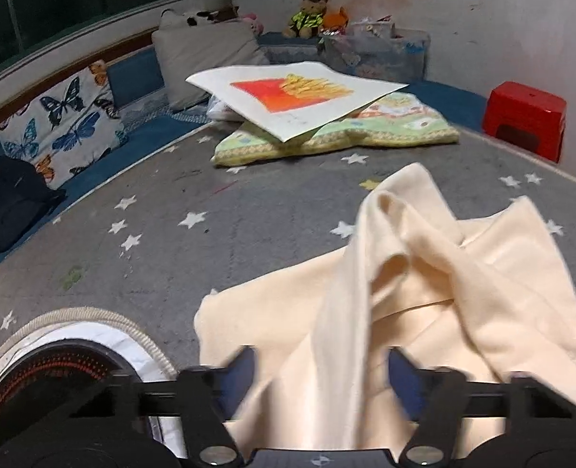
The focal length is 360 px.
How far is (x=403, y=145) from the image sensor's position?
39.7 centimetres

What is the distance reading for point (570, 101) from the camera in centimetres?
99.9

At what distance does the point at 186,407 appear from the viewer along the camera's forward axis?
0.075 metres

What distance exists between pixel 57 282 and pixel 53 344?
83 mm

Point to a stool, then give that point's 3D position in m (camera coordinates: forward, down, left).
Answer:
(527, 121), at (0.953, -0.404, -0.790)

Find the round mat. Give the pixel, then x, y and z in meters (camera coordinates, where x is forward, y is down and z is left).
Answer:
(81, 362), at (0.242, 0.099, 0.173)

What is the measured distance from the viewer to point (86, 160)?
4.490ft

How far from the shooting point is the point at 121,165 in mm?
1297

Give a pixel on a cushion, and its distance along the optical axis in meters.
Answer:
(367, 133), 0.398 meters

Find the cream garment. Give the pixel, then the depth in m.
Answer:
(439, 295), 0.199 m

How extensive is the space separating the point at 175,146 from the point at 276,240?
0.972 feet

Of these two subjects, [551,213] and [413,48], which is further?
[413,48]

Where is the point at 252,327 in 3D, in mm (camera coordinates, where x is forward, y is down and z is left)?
(199, 53, 21)

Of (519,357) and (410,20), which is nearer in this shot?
(519,357)

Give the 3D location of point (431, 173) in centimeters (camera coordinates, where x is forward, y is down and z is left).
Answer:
(35.1, -6.6, -15.1)

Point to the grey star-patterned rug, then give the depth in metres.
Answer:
[272, 228], 0.319 metres

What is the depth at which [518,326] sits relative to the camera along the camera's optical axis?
0.533 ft

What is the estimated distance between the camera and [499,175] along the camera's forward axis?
0.336 m

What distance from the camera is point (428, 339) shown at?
18.5cm

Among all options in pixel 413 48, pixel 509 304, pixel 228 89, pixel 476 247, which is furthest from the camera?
pixel 413 48

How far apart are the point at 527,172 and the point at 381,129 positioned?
183 millimetres
